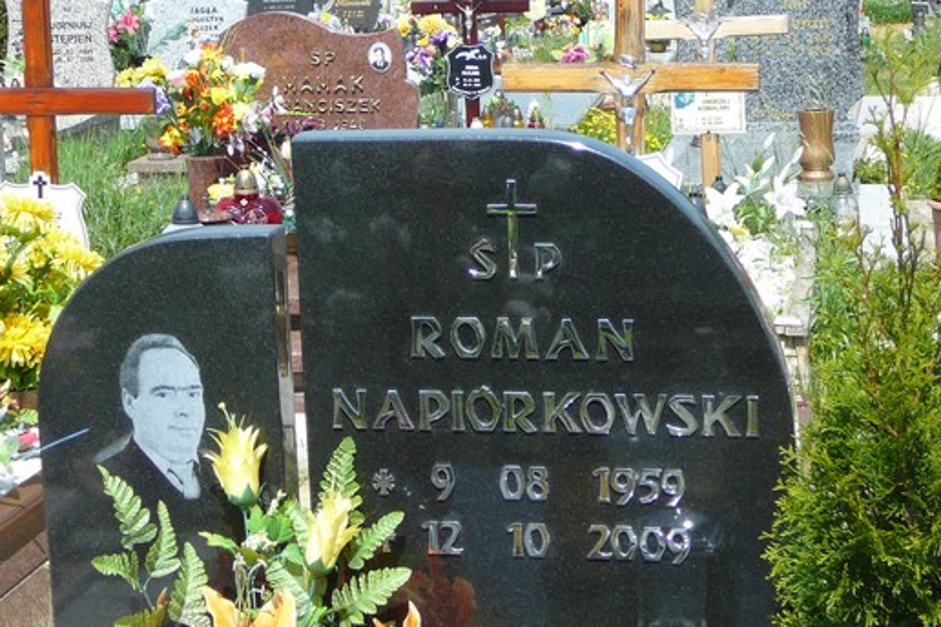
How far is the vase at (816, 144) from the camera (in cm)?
800.0
